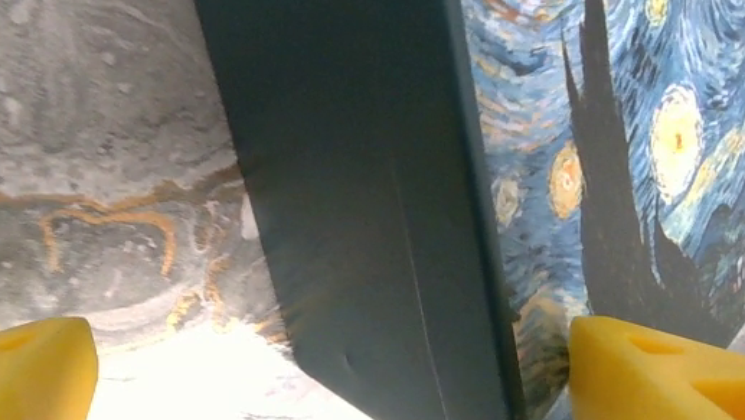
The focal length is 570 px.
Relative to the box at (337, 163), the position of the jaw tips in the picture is lower.
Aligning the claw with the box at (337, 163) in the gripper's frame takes 0.2 centimeters right and 2.3 centimeters up.
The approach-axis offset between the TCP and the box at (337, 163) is 2.1 centimeters.
